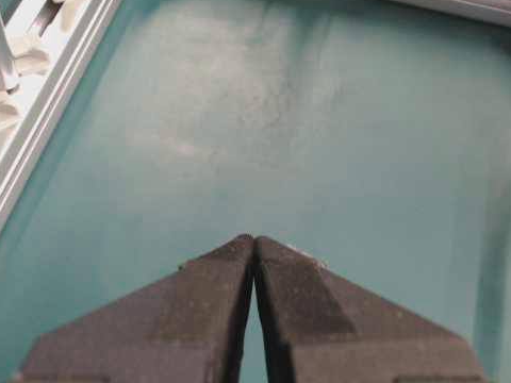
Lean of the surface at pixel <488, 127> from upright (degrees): 90
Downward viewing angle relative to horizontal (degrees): 56
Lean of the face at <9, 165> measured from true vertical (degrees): 1
